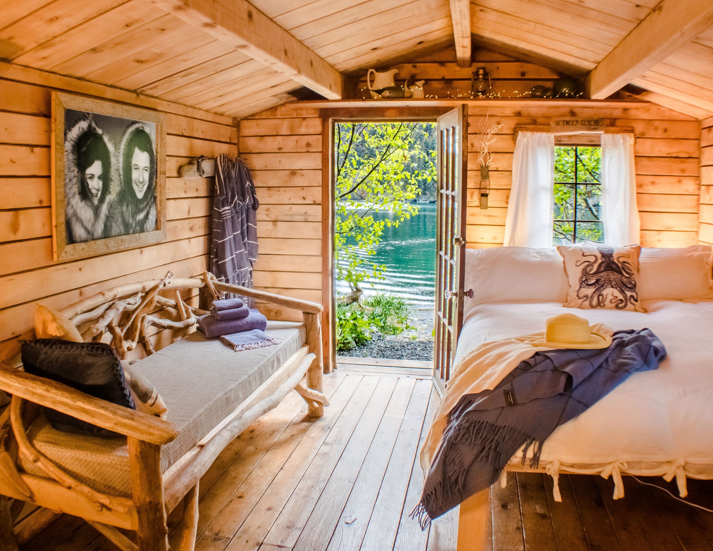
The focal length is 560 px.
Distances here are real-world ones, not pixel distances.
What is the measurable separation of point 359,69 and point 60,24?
2.43 metres

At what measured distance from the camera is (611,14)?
2657 mm

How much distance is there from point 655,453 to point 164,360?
2.24 metres

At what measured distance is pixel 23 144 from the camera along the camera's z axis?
2265 mm

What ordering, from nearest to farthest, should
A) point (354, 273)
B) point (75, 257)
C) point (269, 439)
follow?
point (75, 257) → point (269, 439) → point (354, 273)

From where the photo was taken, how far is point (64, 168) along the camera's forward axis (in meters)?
2.44

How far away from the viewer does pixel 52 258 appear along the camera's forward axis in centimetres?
244

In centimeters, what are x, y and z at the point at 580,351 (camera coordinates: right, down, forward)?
(95, 32, 237)

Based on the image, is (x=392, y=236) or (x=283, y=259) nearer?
(x=283, y=259)

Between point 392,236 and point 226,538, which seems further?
point 392,236

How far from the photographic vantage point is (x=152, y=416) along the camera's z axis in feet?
6.02

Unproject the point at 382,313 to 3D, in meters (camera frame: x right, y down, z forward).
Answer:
(0.30, 0.45, 6.46)

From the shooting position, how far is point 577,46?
3.33 meters

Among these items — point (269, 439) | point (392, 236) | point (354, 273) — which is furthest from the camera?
point (392, 236)

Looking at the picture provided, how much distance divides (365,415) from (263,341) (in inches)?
36.8

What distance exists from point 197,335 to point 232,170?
1282mm

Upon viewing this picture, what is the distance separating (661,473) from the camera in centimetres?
211

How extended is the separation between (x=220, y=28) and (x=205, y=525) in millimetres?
2068

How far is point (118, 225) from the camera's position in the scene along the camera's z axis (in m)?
2.86

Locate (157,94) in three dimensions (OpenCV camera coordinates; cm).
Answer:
(-110, -101, 309)

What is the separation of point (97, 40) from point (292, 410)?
2.43 m

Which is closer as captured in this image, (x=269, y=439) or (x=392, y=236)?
(x=269, y=439)

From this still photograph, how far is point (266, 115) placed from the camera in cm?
428
